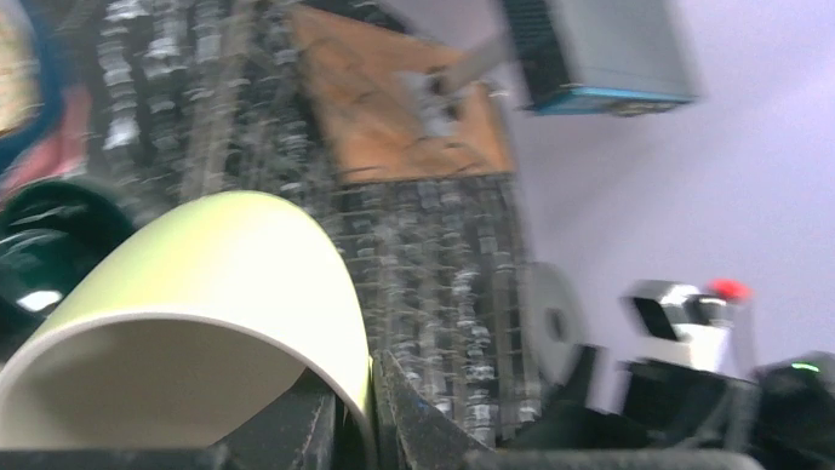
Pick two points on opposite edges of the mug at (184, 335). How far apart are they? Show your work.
True size ≈ 6.5 cm
Endpoints: (62, 303), (369, 385)
Apparent size = √((369 - 62)² + (385 - 303)²) = 318 px
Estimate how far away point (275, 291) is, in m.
0.110
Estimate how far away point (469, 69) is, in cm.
67.0
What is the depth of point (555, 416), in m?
0.411
